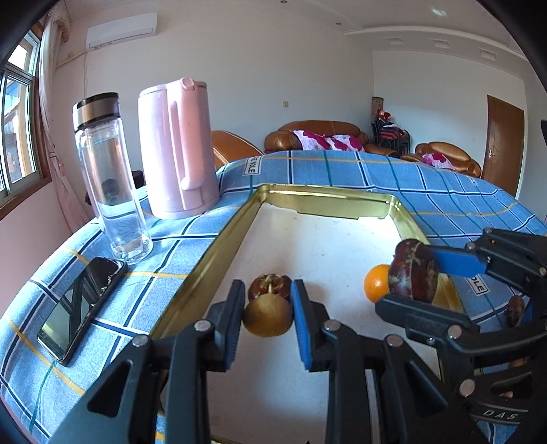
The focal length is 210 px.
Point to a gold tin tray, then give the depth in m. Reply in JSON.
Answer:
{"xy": [236, 225], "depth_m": 0.217}

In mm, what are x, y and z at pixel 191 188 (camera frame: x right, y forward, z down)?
(-109, 282, -65)

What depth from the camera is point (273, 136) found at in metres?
2.493

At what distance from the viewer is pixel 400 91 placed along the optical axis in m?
2.859

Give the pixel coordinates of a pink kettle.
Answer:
(178, 150)

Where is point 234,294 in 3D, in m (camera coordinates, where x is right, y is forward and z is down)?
(-0.016, 0.101, 0.031)

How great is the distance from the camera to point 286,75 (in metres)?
2.316

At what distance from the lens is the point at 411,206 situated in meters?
0.324

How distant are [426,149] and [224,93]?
11.199 feet

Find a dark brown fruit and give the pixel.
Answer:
(270, 289)

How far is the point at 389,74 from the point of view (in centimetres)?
285.6

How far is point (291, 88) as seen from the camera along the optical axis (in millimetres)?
2450

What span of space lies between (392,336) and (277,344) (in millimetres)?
90

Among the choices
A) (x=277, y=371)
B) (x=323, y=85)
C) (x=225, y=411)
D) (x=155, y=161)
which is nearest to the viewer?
(x=225, y=411)

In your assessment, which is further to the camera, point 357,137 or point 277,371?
point 357,137

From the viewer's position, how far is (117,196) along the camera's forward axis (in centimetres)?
19.7

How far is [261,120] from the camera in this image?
2.465m

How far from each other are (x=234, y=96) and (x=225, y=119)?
0.327 m

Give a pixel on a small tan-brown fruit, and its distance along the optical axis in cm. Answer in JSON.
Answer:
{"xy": [268, 316], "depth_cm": 9.7}

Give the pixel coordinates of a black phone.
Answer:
(82, 304)

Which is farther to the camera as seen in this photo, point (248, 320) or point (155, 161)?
point (155, 161)

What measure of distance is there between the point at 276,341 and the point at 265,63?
302.5 centimetres

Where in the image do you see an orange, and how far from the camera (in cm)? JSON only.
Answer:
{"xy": [376, 283], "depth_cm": 14.8}
